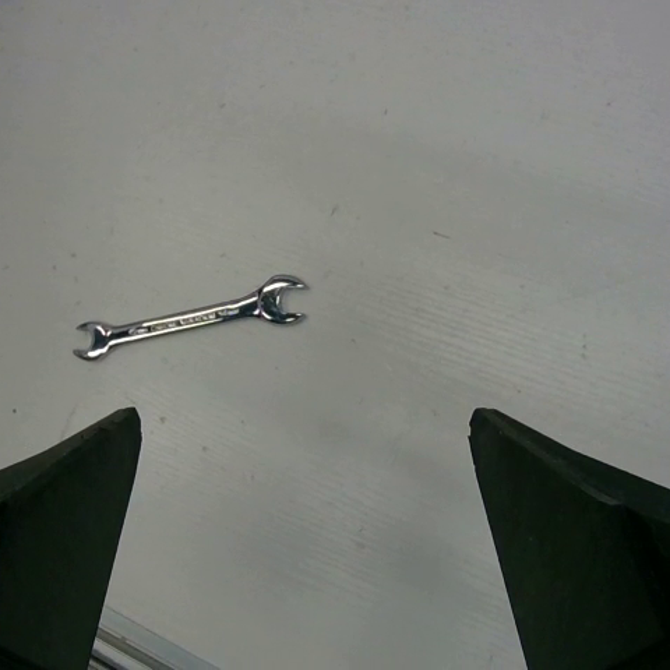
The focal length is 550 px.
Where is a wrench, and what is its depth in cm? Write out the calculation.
Pixel: (261, 303)
Edges: (91, 335), (281, 299)
Apparent size = sqrt((281 - 91)^2 + (335 - 299)^2) = 193 px
Real size ≈ 12.2 cm
Distance from the camera = focal length * real size / apparent size = 550 * 12.2 / 193 = 34.8 cm
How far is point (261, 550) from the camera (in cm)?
30.5
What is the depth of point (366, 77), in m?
0.324
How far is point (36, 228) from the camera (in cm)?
35.6
